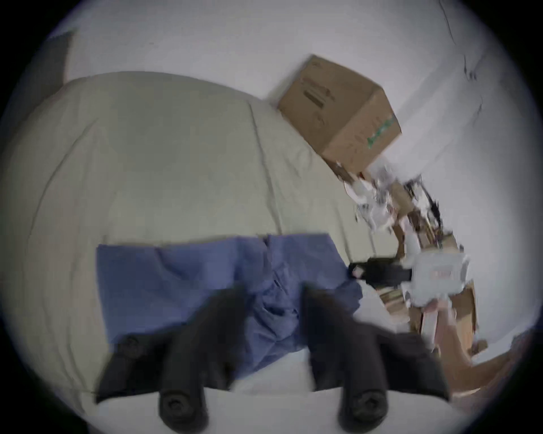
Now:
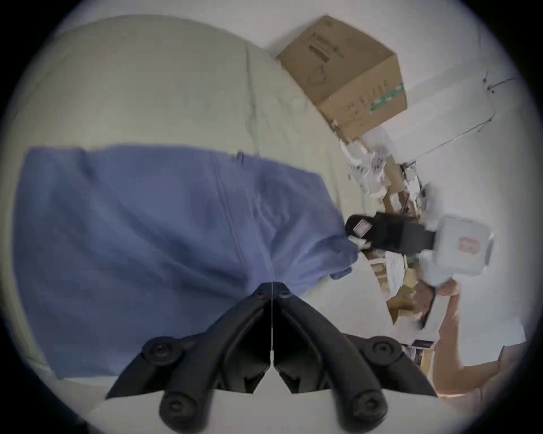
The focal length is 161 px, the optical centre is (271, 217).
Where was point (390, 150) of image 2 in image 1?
[393, 174]
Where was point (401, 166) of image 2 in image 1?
[408, 185]
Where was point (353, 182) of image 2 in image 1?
[360, 223]
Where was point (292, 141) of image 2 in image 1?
[303, 206]
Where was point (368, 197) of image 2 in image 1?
[375, 232]
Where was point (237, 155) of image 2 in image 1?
[267, 238]
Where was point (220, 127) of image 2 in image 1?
[249, 212]
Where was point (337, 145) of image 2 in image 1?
[343, 188]
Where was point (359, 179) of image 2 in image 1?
[365, 217]
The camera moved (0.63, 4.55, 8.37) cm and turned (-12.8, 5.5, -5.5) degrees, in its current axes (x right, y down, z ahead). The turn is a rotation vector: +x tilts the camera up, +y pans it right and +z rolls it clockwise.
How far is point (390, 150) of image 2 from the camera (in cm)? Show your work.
In image 1: (393, 174)
Lens distortion: too large to triangulate
Depth ≈ 101.6 cm
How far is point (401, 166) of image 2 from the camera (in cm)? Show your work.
In image 1: (408, 185)
Lens distortion: too large to triangulate
Depth ≈ 186.3 cm
